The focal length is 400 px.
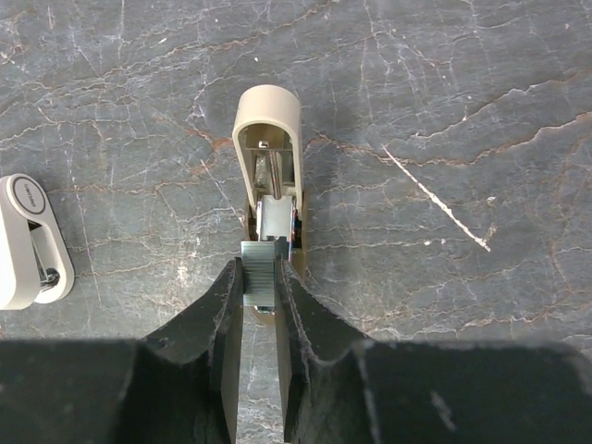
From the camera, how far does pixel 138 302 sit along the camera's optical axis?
0.658 ft

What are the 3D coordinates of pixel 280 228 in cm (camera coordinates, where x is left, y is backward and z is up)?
(0.7, -17.5, -0.3)

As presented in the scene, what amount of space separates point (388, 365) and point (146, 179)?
19.1 cm

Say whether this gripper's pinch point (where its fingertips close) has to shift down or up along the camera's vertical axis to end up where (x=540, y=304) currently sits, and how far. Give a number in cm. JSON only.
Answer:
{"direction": "down", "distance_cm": 2.0}

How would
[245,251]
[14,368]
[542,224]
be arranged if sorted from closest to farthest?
[14,368] → [245,251] → [542,224]

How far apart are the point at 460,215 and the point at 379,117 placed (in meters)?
0.06

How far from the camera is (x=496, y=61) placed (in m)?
0.19

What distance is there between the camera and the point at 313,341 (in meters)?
0.07

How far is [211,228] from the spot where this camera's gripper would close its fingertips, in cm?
5.9

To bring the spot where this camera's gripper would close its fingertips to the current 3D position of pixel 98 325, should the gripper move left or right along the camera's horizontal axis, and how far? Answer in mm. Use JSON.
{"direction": "left", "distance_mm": 90}

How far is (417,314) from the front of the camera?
0.19 meters

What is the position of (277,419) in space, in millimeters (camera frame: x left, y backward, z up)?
(10, -196, -98)

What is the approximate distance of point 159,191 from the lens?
0.657 feet

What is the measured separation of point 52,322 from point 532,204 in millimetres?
246

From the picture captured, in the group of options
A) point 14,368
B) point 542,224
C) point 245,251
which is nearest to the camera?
point 14,368

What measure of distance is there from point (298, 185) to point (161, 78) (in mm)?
102

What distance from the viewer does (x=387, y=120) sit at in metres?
0.19

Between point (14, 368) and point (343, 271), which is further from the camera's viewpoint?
point (343, 271)

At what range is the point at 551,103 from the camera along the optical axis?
0.19 metres

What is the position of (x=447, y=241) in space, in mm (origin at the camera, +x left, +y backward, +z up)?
(-70, -192, -9)

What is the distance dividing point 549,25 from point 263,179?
0.15 meters

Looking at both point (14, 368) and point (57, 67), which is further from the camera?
point (57, 67)

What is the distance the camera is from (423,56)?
0.19 metres

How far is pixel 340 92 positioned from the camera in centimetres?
19.5

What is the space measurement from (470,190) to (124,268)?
174 mm

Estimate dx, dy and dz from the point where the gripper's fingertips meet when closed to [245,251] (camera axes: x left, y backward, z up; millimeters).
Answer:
(5, 0, 6)

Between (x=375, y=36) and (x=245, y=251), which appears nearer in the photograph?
(x=245, y=251)
